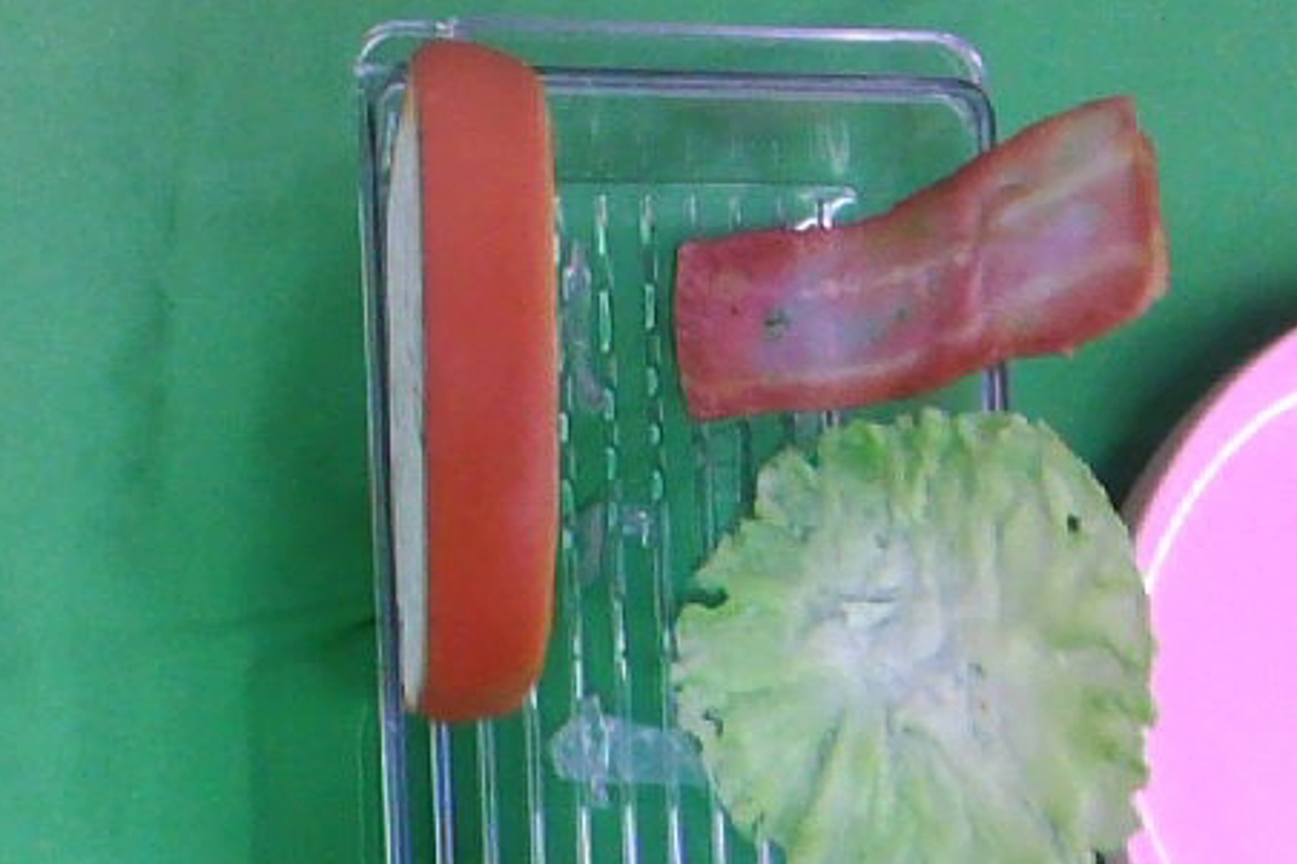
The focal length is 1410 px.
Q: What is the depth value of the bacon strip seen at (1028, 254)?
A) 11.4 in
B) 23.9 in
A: A
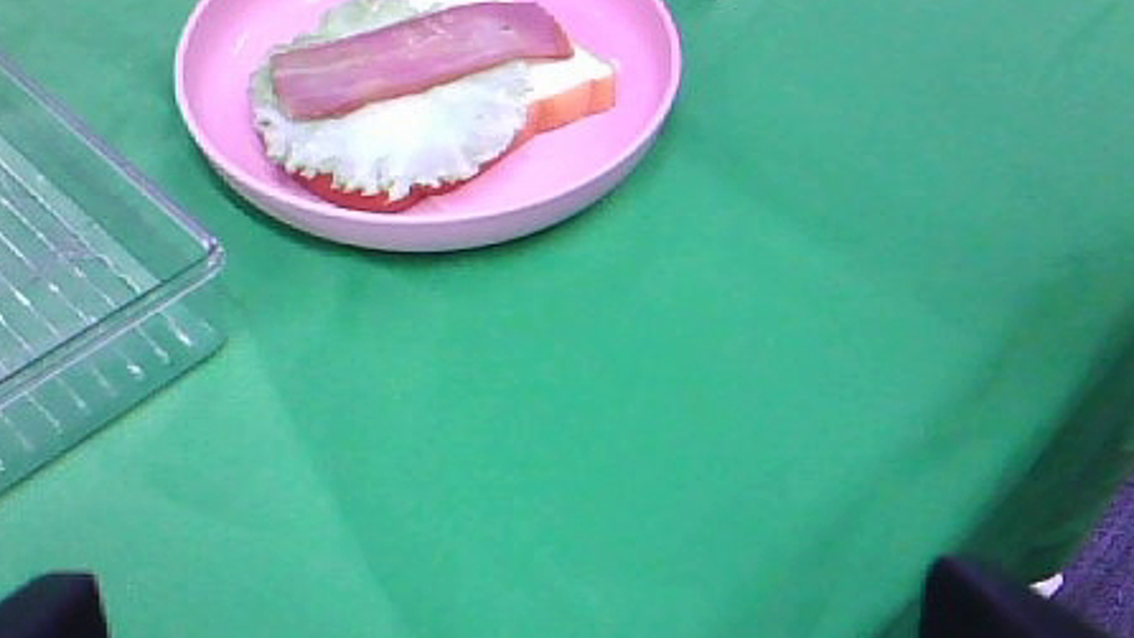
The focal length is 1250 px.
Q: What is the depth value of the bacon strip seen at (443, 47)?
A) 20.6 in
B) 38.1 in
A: A
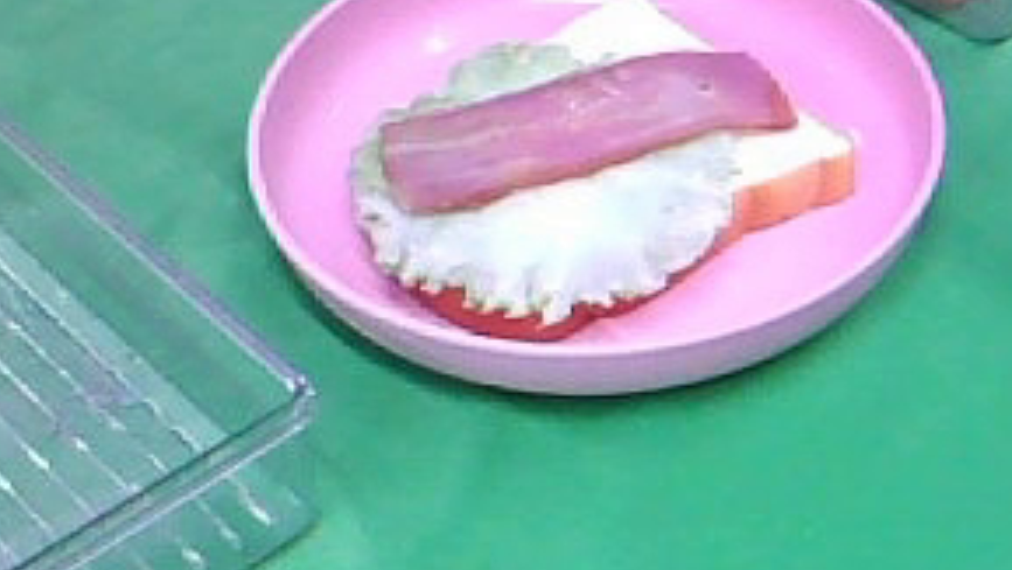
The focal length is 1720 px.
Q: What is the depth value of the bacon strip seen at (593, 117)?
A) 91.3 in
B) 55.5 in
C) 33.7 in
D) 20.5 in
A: D
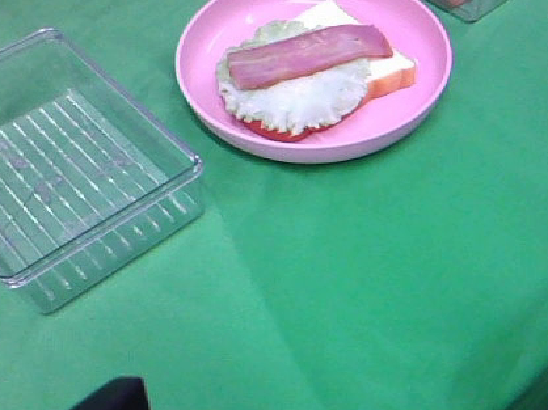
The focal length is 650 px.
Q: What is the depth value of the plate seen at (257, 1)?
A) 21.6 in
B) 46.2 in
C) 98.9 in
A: A
